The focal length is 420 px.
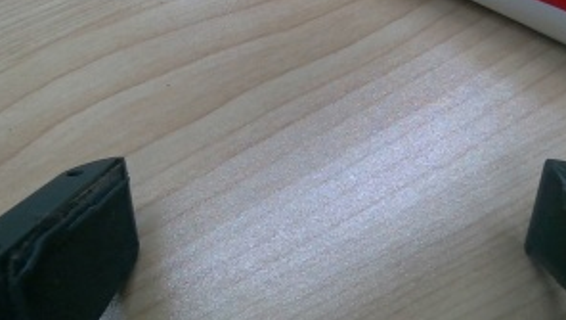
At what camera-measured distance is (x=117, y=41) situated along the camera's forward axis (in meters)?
0.13

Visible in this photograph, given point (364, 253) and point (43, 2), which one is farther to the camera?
point (43, 2)

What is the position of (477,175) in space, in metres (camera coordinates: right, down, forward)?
(0.051, 0.004, 0.105)

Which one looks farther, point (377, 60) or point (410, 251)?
point (377, 60)

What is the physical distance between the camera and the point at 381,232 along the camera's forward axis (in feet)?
0.33

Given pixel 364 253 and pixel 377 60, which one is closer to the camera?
pixel 364 253

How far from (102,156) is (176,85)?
28 millimetres

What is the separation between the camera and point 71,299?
0.221 ft

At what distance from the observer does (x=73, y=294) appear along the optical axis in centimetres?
6.8

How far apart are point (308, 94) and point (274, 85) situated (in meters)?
0.01

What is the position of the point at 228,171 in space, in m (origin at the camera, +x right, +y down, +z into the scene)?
(-0.014, 0.003, 0.107)

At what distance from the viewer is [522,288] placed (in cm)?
9.3

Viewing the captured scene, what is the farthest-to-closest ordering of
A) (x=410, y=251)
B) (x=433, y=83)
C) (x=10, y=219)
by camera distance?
(x=433, y=83) → (x=410, y=251) → (x=10, y=219)

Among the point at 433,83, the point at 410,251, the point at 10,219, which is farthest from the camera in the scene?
the point at 433,83

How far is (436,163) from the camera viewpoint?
0.351 feet

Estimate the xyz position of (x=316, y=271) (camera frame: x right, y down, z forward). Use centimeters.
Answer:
(0.8, 2.6, 9.6)

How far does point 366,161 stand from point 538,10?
0.213 feet

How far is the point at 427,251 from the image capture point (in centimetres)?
9.7

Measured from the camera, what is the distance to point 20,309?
57 millimetres

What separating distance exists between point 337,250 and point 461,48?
0.238 feet

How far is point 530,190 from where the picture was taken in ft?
0.34

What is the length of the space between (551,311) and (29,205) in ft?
0.35

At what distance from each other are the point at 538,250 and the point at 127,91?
0.11m
